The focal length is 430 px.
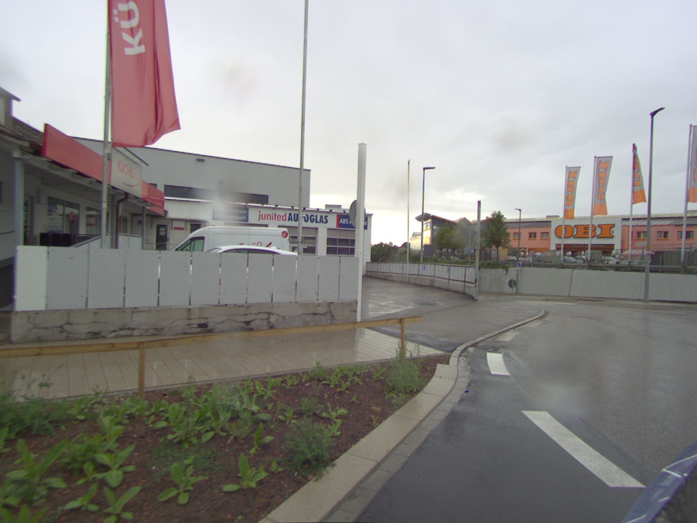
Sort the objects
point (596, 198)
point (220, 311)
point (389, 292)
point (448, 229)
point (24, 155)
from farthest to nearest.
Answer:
point (448, 229)
point (596, 198)
point (389, 292)
point (24, 155)
point (220, 311)

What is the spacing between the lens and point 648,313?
49.8 ft

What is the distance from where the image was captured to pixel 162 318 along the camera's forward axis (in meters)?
7.03

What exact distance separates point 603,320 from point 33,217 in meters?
19.5

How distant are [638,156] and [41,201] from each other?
35.6 metres

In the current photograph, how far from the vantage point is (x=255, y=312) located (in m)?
8.01

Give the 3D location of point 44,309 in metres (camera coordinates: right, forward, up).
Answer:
(-4.46, 6.16, -0.68)

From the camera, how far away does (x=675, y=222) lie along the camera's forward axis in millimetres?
66629

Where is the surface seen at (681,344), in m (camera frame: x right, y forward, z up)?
(6.65, 8.99, -1.58)

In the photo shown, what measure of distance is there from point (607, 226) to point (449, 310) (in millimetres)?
66724

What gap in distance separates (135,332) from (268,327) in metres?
2.33

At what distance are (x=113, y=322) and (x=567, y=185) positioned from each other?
3962 centimetres

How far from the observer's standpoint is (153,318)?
6.94 meters

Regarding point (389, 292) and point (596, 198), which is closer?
point (389, 292)

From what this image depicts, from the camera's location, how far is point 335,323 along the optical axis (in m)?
9.04

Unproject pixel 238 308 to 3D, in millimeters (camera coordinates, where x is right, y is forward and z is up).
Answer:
(-2007, 7794, -827)

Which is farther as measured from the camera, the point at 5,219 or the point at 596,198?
the point at 596,198

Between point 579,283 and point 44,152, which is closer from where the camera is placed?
point 44,152

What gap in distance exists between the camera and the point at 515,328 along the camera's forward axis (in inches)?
417

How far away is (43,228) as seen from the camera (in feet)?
52.6

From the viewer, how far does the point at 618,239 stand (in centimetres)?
6761

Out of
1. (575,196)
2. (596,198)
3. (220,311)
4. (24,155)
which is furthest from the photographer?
(575,196)

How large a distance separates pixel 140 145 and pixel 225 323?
3353mm
